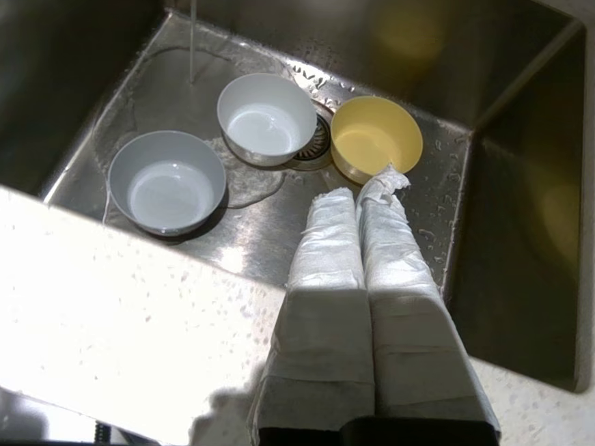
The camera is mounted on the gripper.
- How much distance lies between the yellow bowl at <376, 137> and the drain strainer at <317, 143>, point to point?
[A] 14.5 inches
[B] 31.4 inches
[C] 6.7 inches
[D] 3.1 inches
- [D] 3.1 inches
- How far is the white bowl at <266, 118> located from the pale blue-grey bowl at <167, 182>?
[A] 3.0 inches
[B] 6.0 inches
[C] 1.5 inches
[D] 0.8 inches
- [B] 6.0 inches
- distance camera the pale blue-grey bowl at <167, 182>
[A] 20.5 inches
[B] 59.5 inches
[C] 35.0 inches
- [A] 20.5 inches
